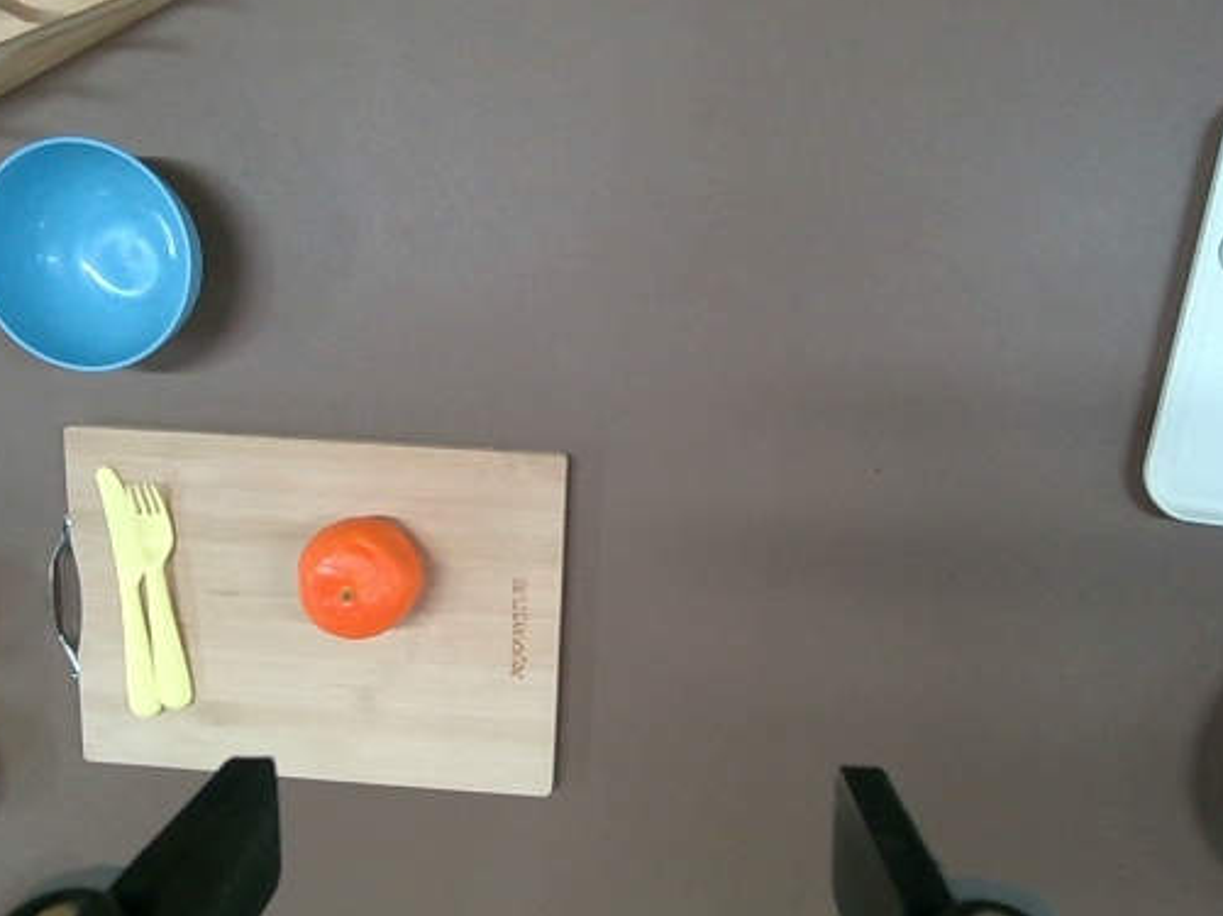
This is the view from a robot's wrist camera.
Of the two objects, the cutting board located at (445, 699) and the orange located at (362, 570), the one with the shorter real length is the orange.
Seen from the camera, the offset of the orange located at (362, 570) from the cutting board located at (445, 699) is 37 mm left, 96 mm up and 71 mm back.
